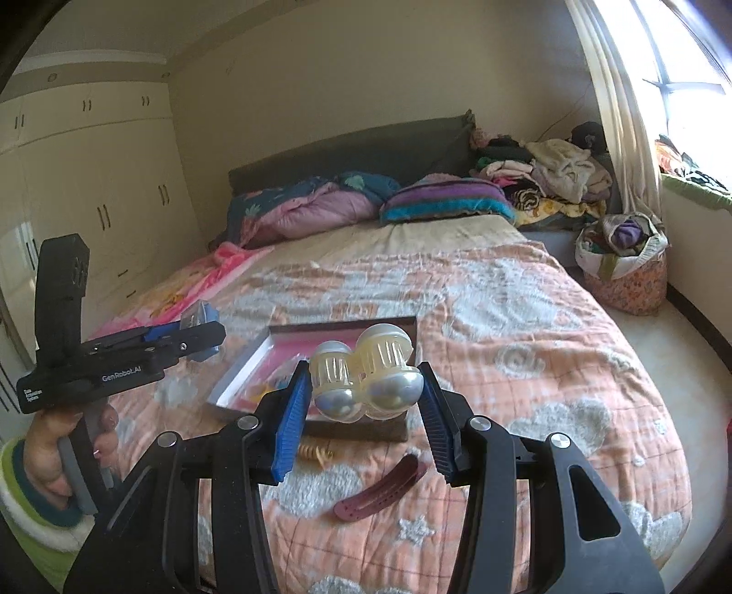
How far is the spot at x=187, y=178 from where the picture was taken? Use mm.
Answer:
2452 mm
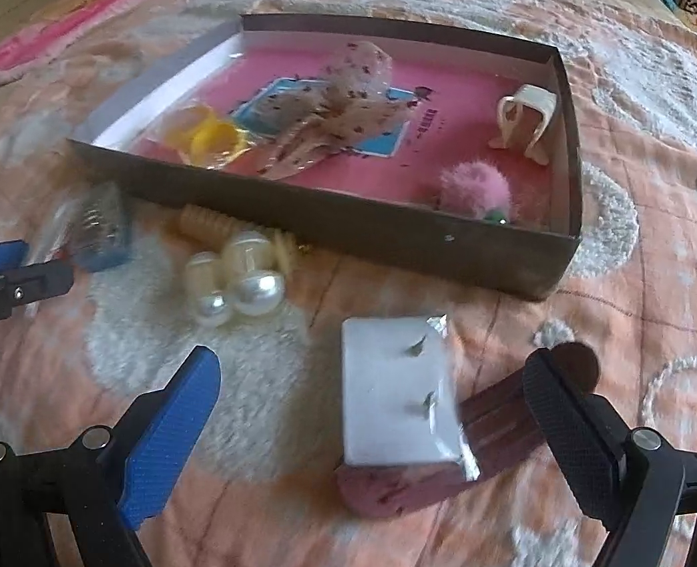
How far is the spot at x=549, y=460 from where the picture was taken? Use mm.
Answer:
132 mm
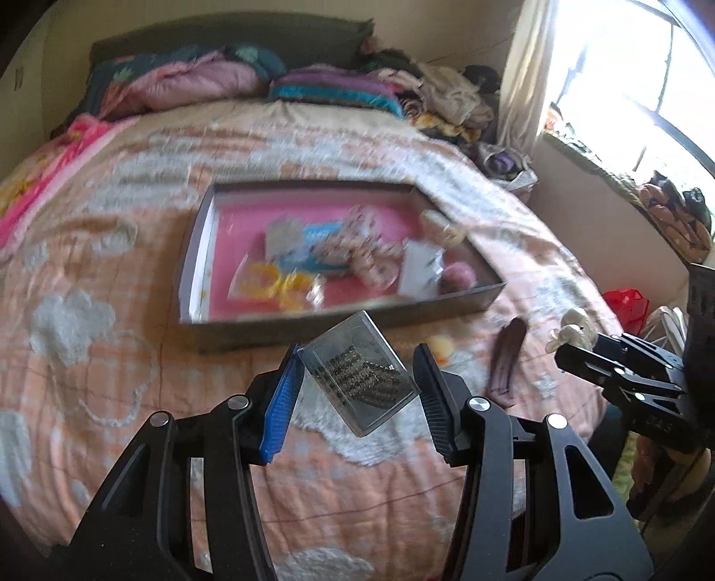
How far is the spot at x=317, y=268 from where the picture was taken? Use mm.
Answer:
260 mm
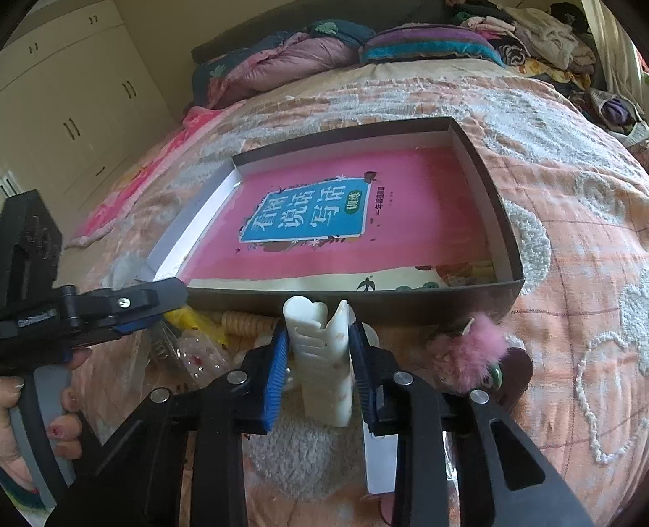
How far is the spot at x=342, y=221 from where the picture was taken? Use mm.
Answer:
213 mm
